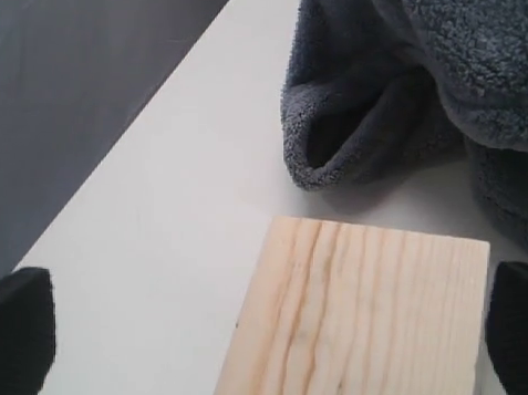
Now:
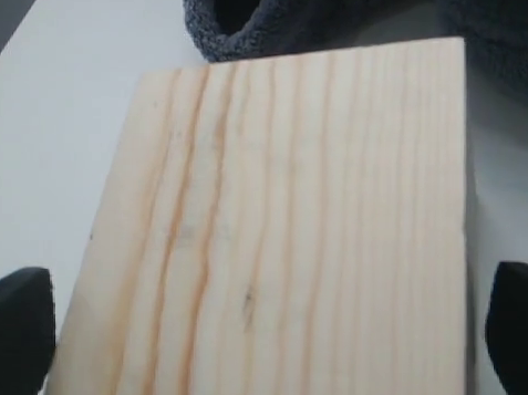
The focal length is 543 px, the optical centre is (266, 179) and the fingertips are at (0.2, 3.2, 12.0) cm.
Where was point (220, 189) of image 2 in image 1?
[325, 310]
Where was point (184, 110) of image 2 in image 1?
[303, 249]
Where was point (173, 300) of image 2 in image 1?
[291, 378]
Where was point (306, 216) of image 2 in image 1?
[379, 340]
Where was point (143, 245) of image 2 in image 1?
[272, 337]
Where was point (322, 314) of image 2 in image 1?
out of view
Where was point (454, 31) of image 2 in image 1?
[480, 197]
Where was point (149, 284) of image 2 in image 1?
[276, 365]
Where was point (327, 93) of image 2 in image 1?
[396, 258]
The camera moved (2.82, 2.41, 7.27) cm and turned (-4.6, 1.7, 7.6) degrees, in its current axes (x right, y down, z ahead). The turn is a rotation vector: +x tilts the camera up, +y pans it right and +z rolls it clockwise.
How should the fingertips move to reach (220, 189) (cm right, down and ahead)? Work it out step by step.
Match in image 1: (325, 310)
Lens distortion: small
Without the rotation = (325, 310) rotated by (4.6, -1.7, -7.6) degrees = (322, 257)
Disparity in x = 322 - 220 = 102 px
Pixels from centre = 322 - 266 = 56 px
Depth = (focal length · move right - pixels from centre · move ahead) / disparity = (543 · 2.82 - 56 · 7.27) / 102 = (1531.26 - 407.12) / 102 = 1124.14 / 102 = 11.0 cm
Right of the camera = (x - centre x) · depth / focal length = (220 - 266) · 11.0 / 543 = -0.9 cm
Down from the camera = (y - centre y) · depth / focal length = (189 - 179) · 11.0 / 543 = 0.2 cm
From the fingertips = (right, down, depth) - fingertips = (-0.9, 0.2, 11.0) - (0.2, 3.2, 12.0) = (-1.1, -3.0, -1.0) cm
If I closed now, would that point be between the fingertips? no
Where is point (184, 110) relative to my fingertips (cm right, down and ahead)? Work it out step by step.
Match in image 1: (303, 249)
Lens distortion: small
Without the rotation = (303, 249) rotated by (4.6, -1.7, -7.6) degrees = (293, 201)
Disparity in x = 293 - 184 = 109 px
Pixels from centre = 293 - 266 = 27 px
Depth = (focal length · move right - pixels from centre · move ahead) / disparity = (543 · 2.82 - 27 · 7.27) / 109 = (1531.26 - 196.29) / 109 = 1334.97 / 109 = 12.2 cm
Right of the camera = (x - centre x) · depth / focal length = (184 - 266) · 12.2 / 543 = -1.8 cm
Down from the camera = (y - centre y) · depth / focal length = (110 - 179) · 12.2 / 543 = -1.6 cm
From the fingertips = (right, down, depth) - fingertips = (-1.8, -1.6, 12.2) - (0.2, 3.2, 12.0) = (-2.0, -4.8, 0.2) cm
If I closed now, would that point be between the fingertips? no
